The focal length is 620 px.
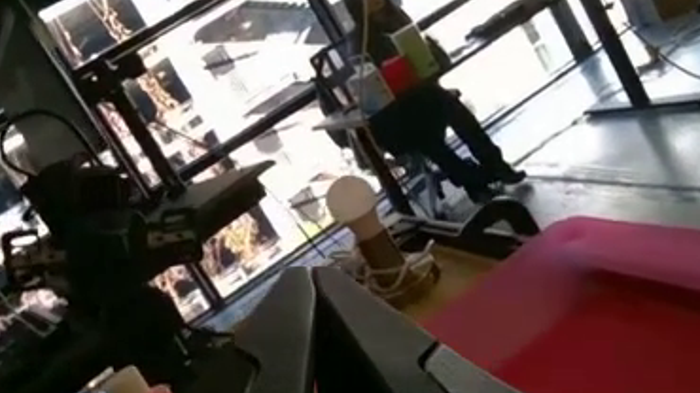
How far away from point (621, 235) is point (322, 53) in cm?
317.7

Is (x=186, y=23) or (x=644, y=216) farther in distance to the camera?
(x=186, y=23)

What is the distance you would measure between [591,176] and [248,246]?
6.098 feet

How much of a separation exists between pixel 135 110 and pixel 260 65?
7.674ft

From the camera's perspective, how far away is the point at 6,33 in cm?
110.9

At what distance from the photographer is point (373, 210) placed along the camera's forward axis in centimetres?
70.2

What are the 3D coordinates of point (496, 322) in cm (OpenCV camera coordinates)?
(11.4, 10.0, 51.1)

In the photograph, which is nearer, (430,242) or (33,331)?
(430,242)

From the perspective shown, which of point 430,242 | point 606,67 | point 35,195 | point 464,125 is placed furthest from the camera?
point 606,67

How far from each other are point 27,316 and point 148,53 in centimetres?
253.4

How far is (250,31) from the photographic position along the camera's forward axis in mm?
3759

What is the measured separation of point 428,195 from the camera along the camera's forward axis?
335.5cm

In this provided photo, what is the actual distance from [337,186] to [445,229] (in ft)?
0.532

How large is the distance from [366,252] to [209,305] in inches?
119.14

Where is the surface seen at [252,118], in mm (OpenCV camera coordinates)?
(-616, -491, 3779)

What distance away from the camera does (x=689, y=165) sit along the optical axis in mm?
2588

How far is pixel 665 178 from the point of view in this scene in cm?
259.1

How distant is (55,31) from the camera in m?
3.372

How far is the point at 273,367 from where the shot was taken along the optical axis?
67mm

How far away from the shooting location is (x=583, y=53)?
4419 mm

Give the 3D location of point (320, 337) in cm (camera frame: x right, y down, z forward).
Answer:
(-0.4, 1.9, 8.4)

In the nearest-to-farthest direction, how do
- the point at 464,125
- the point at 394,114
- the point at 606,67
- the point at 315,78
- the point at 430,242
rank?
the point at 430,242 < the point at 394,114 < the point at 464,125 < the point at 315,78 < the point at 606,67

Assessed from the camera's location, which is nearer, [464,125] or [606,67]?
[464,125]
